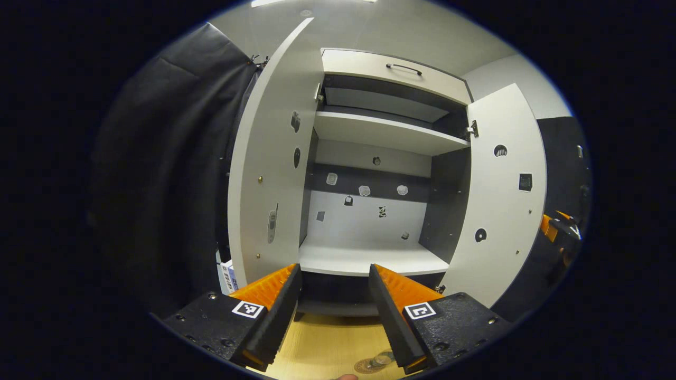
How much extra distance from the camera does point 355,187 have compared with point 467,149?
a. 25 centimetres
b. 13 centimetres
a
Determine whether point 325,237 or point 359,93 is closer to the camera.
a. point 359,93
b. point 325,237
a
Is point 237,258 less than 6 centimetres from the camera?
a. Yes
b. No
b
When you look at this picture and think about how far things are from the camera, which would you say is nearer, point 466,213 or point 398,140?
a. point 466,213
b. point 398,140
a
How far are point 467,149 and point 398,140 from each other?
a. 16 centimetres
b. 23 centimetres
b
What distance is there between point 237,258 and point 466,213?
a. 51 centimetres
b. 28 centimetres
a
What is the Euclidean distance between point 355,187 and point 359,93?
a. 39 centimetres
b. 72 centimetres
a
